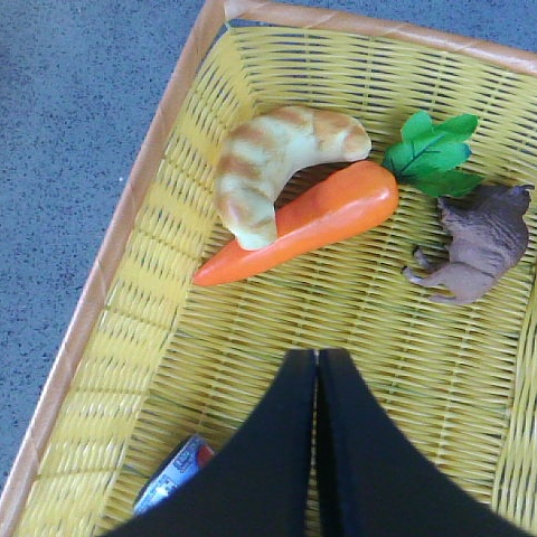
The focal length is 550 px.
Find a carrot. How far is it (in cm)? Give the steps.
Pixel: (358, 196)
Edges: (193, 280), (394, 179)
Apparent size = sqrt((394 - 193)^2 + (280 - 179)^2) = 225 px
Actual size: about 14.2 cm
Distance from the camera = focal length * actual size / apparent size = 550 * 14.2 / 225 = 34.7 cm
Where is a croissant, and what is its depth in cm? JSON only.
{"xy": [291, 139], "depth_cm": 34.1}
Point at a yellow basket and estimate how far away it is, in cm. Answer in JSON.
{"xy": [512, 386], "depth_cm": 34.3}
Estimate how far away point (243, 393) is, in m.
0.344
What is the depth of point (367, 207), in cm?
33.5
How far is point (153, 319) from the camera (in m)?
0.333
